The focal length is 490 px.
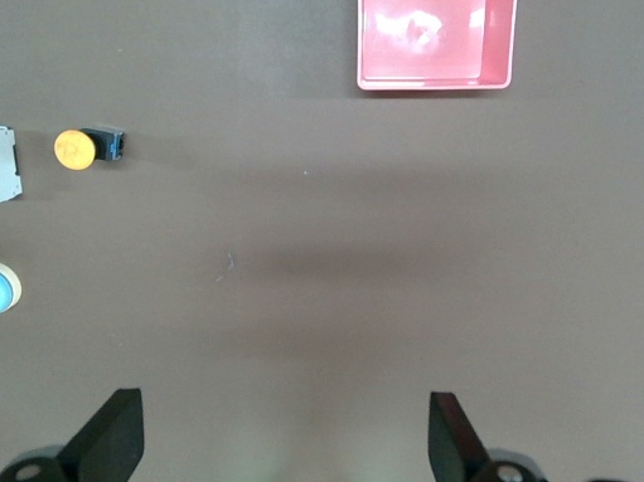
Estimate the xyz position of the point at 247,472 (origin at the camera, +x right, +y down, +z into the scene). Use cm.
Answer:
(-10.3, 32.0, 67.9)

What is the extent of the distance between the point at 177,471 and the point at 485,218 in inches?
21.08

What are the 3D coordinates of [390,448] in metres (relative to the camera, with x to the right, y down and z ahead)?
(0.092, 0.281, 0.663)

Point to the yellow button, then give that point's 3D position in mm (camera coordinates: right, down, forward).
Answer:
(73,150), at (-244, -89, 475)

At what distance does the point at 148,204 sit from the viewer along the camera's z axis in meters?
0.567

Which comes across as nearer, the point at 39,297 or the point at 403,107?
the point at 403,107

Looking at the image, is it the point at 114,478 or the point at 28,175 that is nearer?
the point at 114,478

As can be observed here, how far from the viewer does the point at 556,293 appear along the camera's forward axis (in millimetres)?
591

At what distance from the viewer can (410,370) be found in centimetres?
62.7

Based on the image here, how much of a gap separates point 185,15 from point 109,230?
0.857 feet

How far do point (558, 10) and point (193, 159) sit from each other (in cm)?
42.3

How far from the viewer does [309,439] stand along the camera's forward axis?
661 mm

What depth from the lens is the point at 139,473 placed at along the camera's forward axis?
2.245 feet

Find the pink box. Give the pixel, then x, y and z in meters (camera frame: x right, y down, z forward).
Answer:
[437,24], at (0.121, -0.226, 0.498)

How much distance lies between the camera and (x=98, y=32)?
20.12 inches

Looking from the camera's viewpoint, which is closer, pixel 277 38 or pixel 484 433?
pixel 277 38

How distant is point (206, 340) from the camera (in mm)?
619

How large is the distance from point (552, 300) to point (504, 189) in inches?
6.11

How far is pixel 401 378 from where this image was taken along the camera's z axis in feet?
2.067
